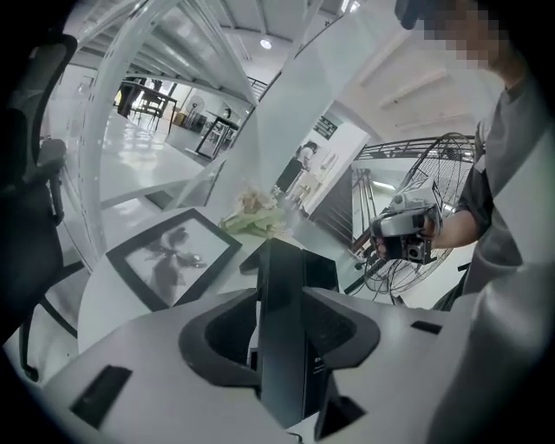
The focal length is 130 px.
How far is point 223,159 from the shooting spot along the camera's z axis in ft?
1.671

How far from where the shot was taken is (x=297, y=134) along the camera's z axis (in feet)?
1.420

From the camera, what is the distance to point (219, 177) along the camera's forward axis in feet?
1.650

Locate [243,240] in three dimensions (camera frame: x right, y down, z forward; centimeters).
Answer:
(-7.0, 3.8, 26.4)

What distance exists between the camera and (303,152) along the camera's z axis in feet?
9.989

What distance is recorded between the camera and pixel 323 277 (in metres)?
0.153

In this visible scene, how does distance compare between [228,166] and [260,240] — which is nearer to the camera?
[260,240]

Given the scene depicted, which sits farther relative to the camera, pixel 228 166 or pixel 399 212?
pixel 228 166

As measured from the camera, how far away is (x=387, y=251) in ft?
0.614

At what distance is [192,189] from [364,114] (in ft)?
18.924

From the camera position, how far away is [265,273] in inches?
4.94

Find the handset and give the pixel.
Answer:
[285,348]

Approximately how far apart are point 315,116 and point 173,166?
594 mm

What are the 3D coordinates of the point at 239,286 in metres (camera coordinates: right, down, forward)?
(-0.053, 0.093, 0.174)

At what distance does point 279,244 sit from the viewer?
14.0cm

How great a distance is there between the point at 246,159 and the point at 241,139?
79 millimetres

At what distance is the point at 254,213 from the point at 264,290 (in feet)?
0.676

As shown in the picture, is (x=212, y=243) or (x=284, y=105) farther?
(x=284, y=105)
